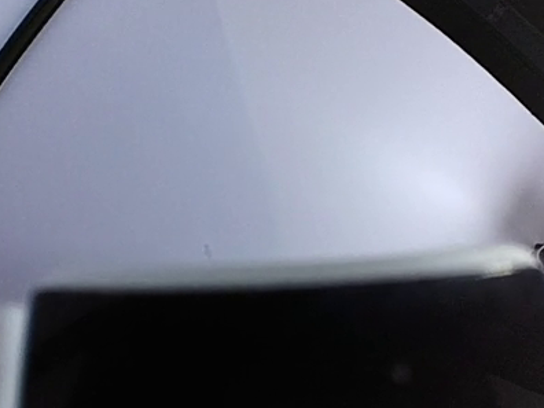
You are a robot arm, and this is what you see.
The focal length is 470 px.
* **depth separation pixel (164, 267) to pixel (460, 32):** 219.4cm.
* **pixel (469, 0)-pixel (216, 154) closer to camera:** Pixel (216, 154).
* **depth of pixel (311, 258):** 76.7cm.
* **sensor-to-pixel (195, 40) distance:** 75.7cm.
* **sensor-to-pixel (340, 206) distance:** 76.7cm.
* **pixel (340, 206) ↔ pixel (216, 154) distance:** 21.9cm.
